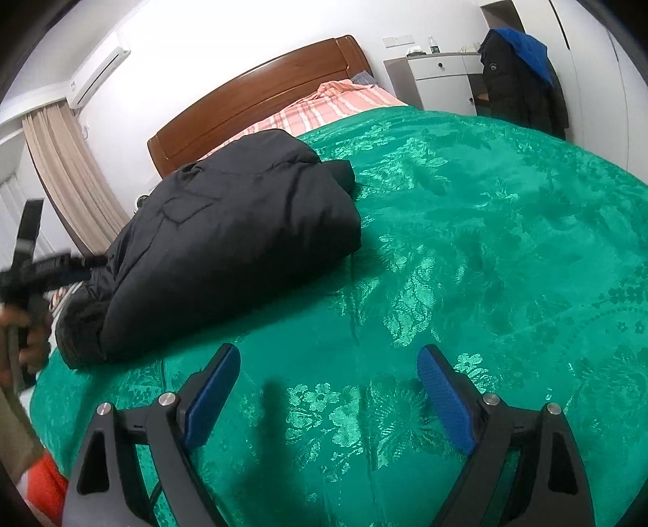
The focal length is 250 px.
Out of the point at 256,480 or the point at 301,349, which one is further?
the point at 301,349

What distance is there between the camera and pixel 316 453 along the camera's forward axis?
0.418 feet

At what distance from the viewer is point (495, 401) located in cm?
6.7

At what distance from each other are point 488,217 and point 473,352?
138mm

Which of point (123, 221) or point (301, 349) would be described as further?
point (123, 221)

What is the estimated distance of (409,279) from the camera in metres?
0.190

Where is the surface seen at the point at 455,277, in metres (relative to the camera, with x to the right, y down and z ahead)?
(0.097, 0.000, 0.173)

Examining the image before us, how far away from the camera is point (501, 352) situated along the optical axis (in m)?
0.123

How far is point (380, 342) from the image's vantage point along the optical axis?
167mm

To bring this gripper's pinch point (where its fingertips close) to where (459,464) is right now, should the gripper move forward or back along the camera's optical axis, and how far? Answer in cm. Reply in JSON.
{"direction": "back", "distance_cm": 3.8}

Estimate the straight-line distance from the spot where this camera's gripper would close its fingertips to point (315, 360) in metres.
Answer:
0.054

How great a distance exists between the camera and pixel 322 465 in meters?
0.120

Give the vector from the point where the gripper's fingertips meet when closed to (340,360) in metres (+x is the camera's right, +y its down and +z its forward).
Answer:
(0.008, 0.021, 0.040)

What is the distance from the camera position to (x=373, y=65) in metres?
1.632

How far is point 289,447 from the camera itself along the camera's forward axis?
5.31 inches

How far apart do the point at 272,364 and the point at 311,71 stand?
2263 millimetres

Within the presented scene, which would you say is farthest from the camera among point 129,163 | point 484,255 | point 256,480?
point 129,163

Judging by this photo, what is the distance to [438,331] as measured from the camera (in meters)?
0.153

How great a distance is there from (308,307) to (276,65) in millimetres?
2282

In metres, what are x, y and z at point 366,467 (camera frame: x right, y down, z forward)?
(0.023, 0.108, 0.112)

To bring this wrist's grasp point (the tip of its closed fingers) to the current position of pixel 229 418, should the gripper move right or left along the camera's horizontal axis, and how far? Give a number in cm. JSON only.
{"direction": "left", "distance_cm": 7.5}

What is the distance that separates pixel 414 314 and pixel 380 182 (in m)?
0.212

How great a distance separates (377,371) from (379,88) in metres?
1.993

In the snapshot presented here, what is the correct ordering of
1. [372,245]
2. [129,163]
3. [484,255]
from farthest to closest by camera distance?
[129,163], [372,245], [484,255]

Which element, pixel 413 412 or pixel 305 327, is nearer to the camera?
pixel 413 412

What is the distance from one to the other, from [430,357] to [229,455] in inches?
6.07

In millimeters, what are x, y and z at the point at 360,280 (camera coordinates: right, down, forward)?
(28, 2, 208)
